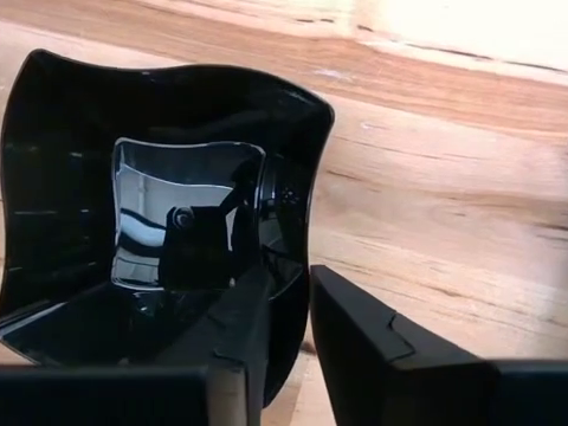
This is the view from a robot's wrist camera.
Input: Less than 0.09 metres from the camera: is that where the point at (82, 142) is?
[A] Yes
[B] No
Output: B
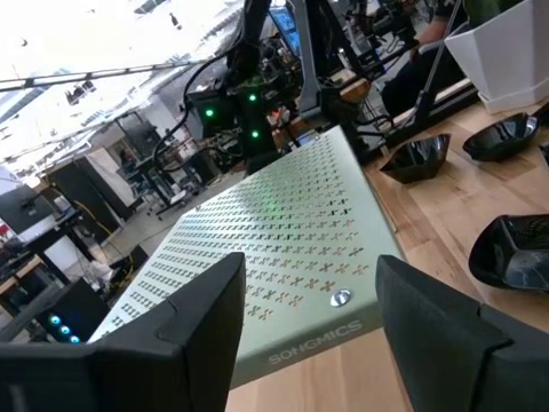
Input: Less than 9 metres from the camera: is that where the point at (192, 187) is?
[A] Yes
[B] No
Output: A
